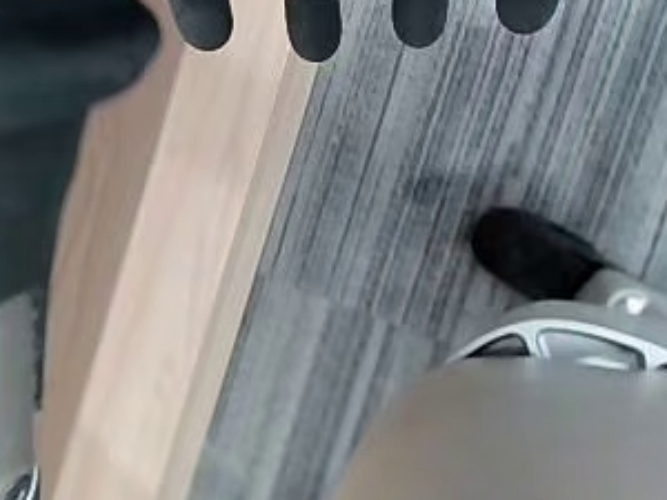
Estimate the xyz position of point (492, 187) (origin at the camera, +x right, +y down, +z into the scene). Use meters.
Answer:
(0.141, -0.057, 0.637)

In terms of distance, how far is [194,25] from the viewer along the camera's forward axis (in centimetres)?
16.0

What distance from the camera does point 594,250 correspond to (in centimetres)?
60.6

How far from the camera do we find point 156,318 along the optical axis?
666 millimetres

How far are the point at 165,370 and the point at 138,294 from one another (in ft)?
0.250

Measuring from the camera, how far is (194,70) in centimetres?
64.7

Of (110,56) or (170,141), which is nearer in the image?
(110,56)

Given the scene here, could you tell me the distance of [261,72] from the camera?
632mm

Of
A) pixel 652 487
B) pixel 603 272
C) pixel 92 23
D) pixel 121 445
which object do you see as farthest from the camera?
pixel 121 445

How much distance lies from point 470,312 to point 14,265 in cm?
60.2

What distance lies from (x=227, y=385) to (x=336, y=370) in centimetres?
11.7

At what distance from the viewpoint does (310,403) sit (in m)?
0.690

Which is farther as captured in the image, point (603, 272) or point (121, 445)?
point (121, 445)

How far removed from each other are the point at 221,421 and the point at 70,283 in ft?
0.674

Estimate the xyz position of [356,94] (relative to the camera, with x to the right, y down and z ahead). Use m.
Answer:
(0.022, -0.151, 0.673)

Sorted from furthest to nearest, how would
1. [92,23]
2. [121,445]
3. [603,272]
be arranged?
1. [121,445]
2. [603,272]
3. [92,23]

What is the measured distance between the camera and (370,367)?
0.672 metres

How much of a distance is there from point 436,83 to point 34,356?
2.001 ft

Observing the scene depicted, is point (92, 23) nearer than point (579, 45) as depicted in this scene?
Yes

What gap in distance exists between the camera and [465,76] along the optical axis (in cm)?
64.2

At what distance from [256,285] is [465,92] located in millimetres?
276

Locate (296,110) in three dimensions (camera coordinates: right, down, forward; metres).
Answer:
(-0.036, -0.136, 0.668)

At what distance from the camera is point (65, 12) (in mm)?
52
